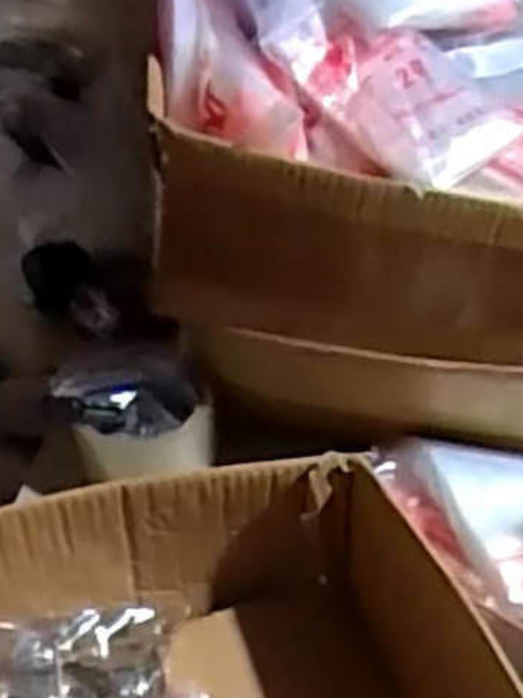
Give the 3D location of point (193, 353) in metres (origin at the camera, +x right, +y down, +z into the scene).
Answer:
(-0.044, 0.004, 0.700)

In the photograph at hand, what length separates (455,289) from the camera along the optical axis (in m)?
0.60

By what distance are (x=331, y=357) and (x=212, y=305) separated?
3.08 inches

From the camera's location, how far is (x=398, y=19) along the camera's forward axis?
0.62 m

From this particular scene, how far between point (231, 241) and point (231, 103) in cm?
7.3

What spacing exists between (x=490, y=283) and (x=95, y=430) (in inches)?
10.33

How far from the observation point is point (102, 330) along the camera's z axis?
28.03 inches

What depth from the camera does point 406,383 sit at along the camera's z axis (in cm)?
64.6

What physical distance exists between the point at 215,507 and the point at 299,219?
16.2 cm

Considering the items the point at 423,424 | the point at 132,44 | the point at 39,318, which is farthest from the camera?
the point at 132,44

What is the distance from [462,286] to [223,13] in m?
0.21

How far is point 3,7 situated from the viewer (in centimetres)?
90.5

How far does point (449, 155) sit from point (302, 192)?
8.3cm

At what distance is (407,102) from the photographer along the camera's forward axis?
567 mm

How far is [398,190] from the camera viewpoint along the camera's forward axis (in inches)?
22.11

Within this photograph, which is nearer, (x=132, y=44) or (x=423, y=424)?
(x=423, y=424)

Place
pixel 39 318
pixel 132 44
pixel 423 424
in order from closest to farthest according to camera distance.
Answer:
1. pixel 423 424
2. pixel 39 318
3. pixel 132 44

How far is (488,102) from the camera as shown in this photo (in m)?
0.60

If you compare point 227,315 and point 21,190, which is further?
point 21,190

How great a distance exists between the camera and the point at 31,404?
0.80 meters

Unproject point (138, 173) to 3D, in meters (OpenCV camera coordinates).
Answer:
(-0.096, -0.138, 0.873)

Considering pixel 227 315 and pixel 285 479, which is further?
pixel 227 315

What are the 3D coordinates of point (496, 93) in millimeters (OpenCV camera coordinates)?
(134, -145, 607)
